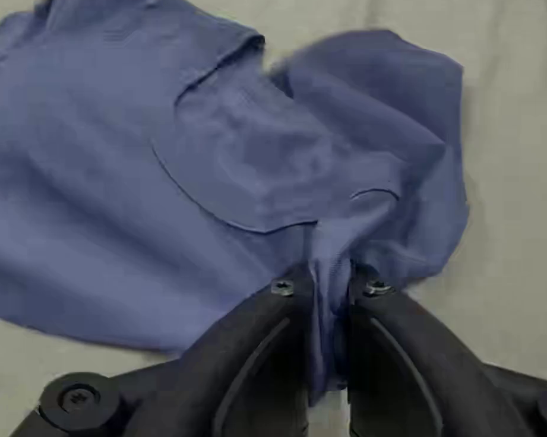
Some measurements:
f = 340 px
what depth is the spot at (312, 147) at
Approx. 0.161 m
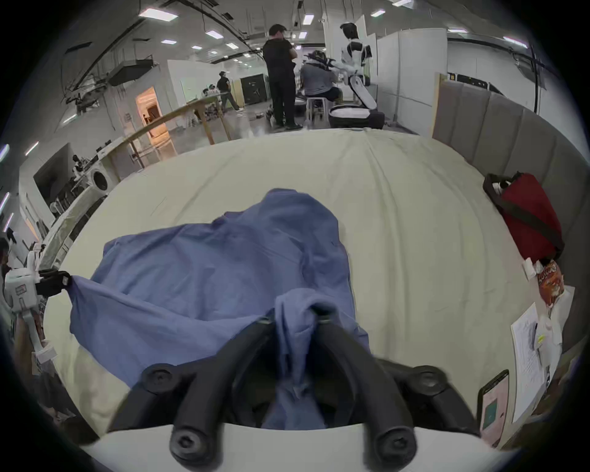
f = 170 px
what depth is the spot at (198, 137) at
Approx. 3.447 m
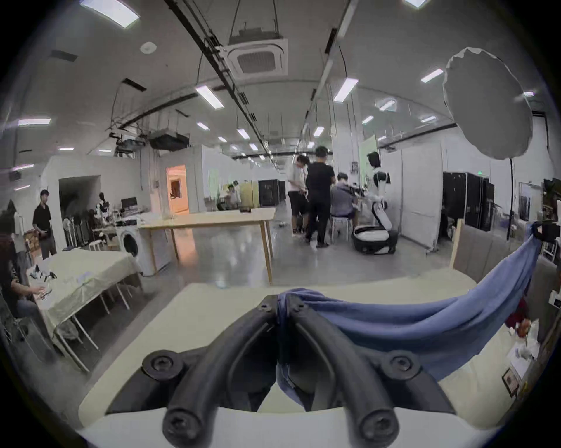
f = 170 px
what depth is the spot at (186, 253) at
Approx. 2.818 m
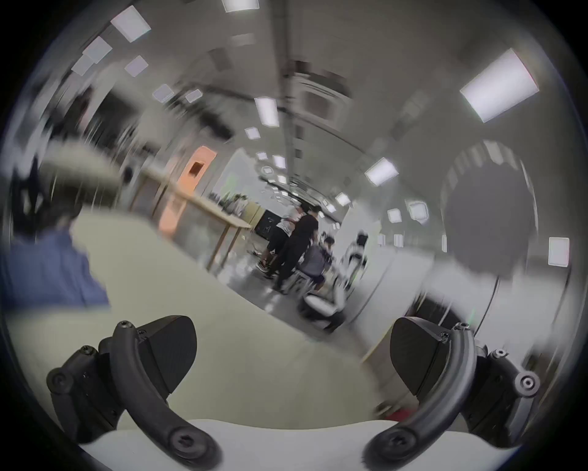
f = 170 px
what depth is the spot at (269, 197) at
Approx. 7.761 m
